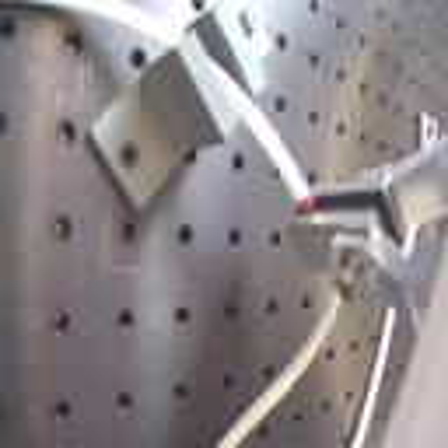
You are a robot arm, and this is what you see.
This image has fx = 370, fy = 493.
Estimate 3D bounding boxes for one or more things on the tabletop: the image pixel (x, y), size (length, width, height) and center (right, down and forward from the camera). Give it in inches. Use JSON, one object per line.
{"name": "gray metal bracket", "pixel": [176, 106], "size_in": [1.4, 1.2, 1.1], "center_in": [-0.9, -1.0, 4.9]}

